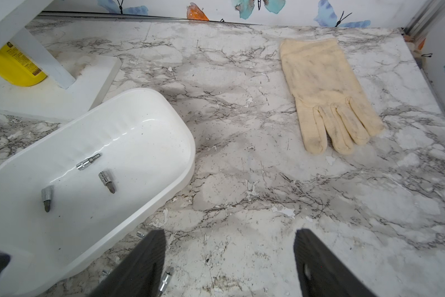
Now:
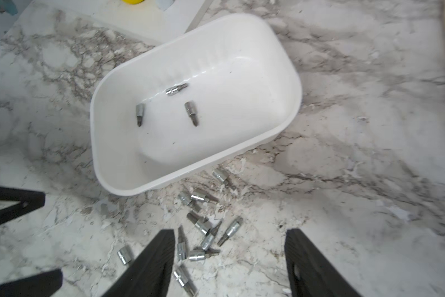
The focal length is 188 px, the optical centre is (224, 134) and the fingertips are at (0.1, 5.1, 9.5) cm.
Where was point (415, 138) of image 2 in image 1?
[285, 153]
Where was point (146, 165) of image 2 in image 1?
[60, 251]
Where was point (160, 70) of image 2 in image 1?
[66, 149]
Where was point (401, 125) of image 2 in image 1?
[275, 146]
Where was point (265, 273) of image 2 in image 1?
out of view
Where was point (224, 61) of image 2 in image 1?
[134, 125]
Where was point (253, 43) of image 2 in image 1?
[155, 108]
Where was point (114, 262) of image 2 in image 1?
out of view
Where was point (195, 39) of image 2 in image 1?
[99, 115]
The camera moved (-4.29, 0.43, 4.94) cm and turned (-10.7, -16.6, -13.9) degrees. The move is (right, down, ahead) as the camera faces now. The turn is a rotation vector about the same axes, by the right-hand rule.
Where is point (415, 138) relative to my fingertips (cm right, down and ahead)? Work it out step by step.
Same point in image 1: (285, 153)
Lens distortion: small
Without the rotation = (285, 153) rotated by (10.7, 16.6, 13.9) degrees = (349, 141)
Parallax in x = 349 - 415 = -66 px
Pixels from centre = 349 - 224 = 125 px
Depth = (focal length · move right - pixels from centre · move ahead) / parallax = (188 · (-4.29) - 125 · 4.94) / (-66) = (-806.52 - 617.5) / (-66) = -1424.02 / (-66) = 21.6 cm
Right of the camera ≈ 22.1 cm
Down from the camera ≈ 0.4 cm
Offset = (right, down, depth) - fingertips = (22.1, 0.4, 21.6) - (0.1, 5.1, 9.5) = (22.0, -4.7, 12.1) cm
Between the fingers? no
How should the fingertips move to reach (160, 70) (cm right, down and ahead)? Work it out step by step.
Same point in image 1: (66, 149)
Lens distortion: small, but non-square pixels can throw off triangulation
Depth ≈ 27.5 cm
Right of the camera ≈ -9.5 cm
Down from the camera ≈ -8.8 cm
Offset = (right, down, depth) - fingertips = (-9.5, -8.8, 27.5) - (0.1, 5.1, 9.5) = (-9.6, -13.9, 18.0) cm
Between the fingers? no
